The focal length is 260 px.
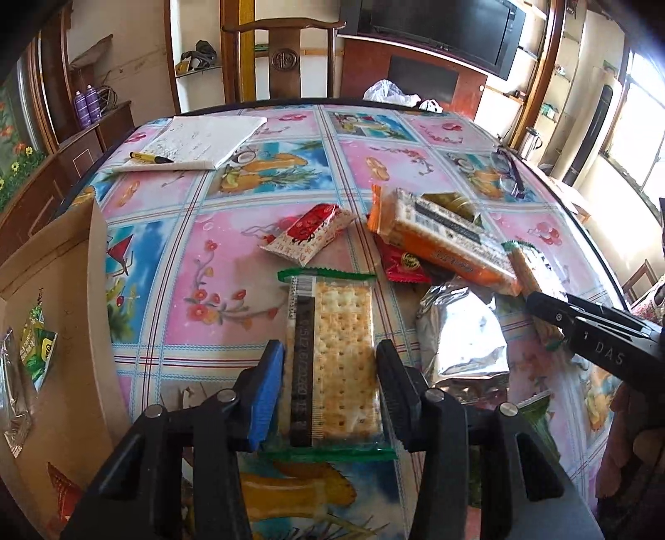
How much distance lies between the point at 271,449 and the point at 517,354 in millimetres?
172

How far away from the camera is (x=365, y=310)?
0.446ft

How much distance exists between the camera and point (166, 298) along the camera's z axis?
0.151 meters

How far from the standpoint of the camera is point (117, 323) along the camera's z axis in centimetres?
13.5

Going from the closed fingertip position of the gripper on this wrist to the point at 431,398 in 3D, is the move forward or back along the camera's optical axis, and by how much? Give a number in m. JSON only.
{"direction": "back", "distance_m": 0.057}

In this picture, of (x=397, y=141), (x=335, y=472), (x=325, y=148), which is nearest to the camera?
(x=335, y=472)

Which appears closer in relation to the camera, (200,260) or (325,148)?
(200,260)

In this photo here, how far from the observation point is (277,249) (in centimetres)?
16.8

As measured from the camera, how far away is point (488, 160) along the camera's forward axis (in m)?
0.320

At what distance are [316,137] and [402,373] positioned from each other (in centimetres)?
32.0

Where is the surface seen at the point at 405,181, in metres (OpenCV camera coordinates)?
(0.082, -0.107, 0.257)

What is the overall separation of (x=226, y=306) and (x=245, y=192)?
124mm

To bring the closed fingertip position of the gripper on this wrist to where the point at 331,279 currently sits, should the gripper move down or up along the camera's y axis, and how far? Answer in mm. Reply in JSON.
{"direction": "up", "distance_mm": 35}

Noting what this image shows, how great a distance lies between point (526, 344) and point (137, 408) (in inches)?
10.66

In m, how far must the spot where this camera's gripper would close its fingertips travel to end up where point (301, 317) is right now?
0.021

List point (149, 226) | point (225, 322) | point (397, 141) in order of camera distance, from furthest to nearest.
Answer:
point (397, 141)
point (149, 226)
point (225, 322)

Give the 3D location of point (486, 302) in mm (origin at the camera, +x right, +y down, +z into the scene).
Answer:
(114, 17, 161)

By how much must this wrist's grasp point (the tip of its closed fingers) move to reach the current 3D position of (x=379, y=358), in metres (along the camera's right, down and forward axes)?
(0.022, 0.001, -0.021)

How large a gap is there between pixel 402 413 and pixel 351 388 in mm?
37

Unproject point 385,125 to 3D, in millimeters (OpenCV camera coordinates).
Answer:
(93, -261, 369)

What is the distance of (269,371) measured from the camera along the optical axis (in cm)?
9.3

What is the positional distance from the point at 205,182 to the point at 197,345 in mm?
182

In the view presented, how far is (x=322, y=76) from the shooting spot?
1.126 m

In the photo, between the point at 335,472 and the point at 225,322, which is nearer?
the point at 335,472

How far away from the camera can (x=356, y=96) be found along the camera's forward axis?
4.031 ft

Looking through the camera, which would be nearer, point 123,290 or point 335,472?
point 335,472

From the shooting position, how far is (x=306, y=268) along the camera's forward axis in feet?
0.493
